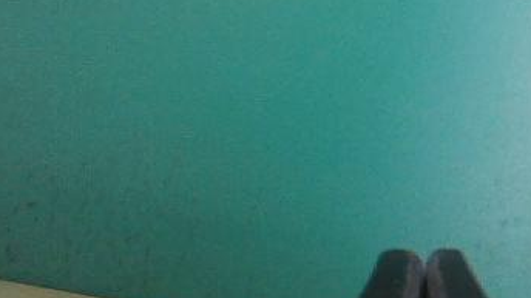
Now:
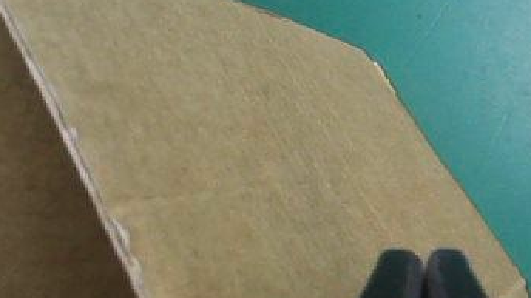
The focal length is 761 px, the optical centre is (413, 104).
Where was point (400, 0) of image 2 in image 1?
hidden
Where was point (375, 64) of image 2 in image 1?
out of view
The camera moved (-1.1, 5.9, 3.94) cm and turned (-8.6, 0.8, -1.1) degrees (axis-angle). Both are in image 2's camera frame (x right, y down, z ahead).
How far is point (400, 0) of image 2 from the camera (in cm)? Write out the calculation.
Match in image 1: hidden, so can't triangulate
Depth ≈ 28.3 cm
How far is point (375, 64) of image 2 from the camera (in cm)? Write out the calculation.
Match in image 1: out of view, so can't triangulate
Depth ≈ 28.5 cm
